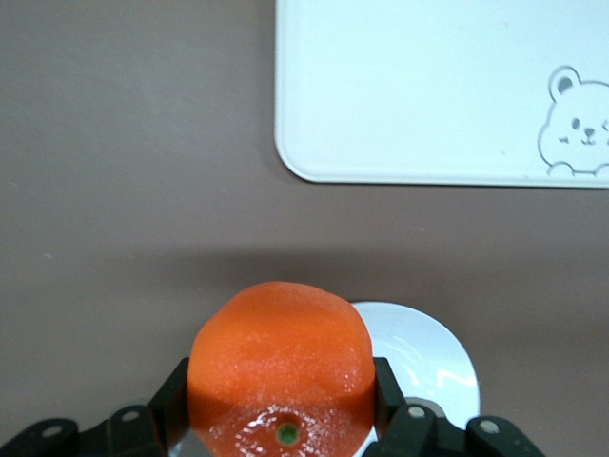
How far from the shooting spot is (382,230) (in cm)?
32.4

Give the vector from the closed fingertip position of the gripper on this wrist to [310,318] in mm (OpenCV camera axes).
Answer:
(12, -29, -20)

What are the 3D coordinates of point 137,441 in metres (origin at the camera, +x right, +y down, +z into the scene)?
(-0.045, 0.055, 0.096)

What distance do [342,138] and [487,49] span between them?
0.502 feet

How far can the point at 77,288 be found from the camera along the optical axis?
27.6 centimetres

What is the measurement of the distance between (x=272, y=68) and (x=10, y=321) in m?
0.272

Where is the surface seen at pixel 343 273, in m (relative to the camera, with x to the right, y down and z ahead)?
(0.032, 0.036, 0.321)

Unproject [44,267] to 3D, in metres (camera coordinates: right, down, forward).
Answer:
(-0.194, 0.025, 0.269)

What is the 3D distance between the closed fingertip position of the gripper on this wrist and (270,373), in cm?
3.7

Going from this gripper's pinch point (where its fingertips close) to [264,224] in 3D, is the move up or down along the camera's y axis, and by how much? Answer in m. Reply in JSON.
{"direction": "up", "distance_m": 0.069}

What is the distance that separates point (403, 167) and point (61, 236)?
10.79 inches

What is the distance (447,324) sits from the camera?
35.0 centimetres

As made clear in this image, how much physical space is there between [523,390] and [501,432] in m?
0.349

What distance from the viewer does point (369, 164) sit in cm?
30.9

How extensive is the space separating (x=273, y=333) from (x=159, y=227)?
18.2 cm

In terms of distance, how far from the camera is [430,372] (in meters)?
0.346

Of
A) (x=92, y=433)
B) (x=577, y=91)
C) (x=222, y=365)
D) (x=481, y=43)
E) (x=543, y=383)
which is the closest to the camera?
(x=92, y=433)

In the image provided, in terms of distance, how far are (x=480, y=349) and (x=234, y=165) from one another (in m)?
0.292

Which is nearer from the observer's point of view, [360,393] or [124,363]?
[360,393]

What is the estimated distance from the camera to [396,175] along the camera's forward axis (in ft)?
1.034

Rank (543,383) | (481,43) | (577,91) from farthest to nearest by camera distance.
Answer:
1. (543,383)
2. (577,91)
3. (481,43)

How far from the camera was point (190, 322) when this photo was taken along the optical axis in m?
0.297

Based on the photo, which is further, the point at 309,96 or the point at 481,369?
the point at 481,369

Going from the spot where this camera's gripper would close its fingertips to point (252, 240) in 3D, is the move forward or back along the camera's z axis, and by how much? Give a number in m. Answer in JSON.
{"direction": "forward", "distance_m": 0.136}

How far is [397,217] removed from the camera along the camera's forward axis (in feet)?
1.067

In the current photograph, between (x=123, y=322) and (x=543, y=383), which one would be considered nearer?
(x=123, y=322)

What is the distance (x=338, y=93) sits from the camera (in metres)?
0.295
